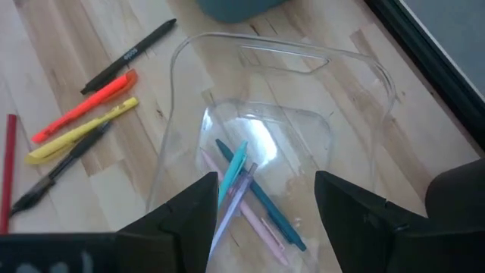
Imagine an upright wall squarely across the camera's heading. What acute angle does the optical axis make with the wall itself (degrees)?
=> 13 degrees.
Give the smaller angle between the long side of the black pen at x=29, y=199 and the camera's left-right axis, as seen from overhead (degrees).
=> 50 degrees.
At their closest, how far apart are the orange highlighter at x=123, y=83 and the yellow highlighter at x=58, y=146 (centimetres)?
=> 1.0 cm.
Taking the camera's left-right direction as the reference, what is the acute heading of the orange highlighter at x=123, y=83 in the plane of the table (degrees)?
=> 39 degrees.
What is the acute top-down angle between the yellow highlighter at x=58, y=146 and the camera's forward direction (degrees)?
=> 58 degrees.
